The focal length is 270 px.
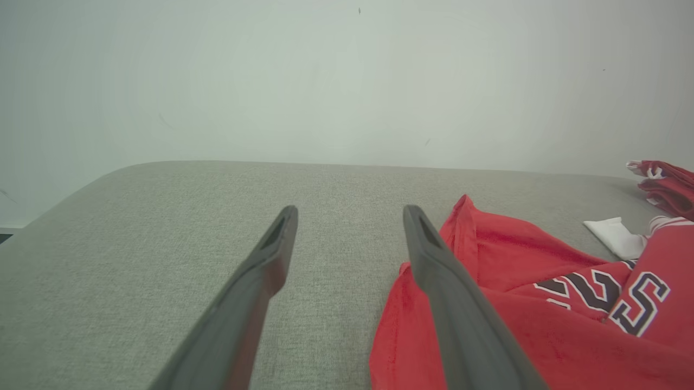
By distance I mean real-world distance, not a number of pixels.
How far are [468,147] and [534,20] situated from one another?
278 millimetres

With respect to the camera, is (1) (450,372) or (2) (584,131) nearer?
(1) (450,372)

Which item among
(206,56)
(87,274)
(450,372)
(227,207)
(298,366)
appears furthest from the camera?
(206,56)

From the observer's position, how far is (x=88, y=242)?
0.253 meters

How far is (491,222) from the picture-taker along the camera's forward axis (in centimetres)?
27.9

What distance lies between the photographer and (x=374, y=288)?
222 millimetres

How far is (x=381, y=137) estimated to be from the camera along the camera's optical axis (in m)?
0.608

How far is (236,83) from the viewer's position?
1.731ft

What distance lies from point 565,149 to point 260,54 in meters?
0.761

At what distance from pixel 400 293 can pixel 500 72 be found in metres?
0.577

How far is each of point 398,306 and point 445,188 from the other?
9.27 inches

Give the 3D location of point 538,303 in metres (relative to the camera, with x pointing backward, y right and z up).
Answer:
(-0.176, 0.129, -0.067)

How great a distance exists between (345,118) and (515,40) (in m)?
0.386

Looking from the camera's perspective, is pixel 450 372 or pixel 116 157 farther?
pixel 116 157

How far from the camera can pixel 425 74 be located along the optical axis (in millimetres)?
548

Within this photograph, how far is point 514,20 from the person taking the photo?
1.672 feet

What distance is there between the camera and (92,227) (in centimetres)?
27.5

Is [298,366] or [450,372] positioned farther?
[298,366]

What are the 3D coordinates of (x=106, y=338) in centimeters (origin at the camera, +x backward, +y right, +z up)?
(-17.4, -17.0, -9.3)

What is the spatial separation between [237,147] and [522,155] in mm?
694

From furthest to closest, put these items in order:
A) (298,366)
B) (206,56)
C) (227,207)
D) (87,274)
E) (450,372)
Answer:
1. (206,56)
2. (227,207)
3. (87,274)
4. (298,366)
5. (450,372)

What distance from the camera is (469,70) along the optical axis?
55.1 centimetres

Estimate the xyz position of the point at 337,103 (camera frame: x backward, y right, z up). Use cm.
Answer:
(-56.3, -2.4, 22.2)
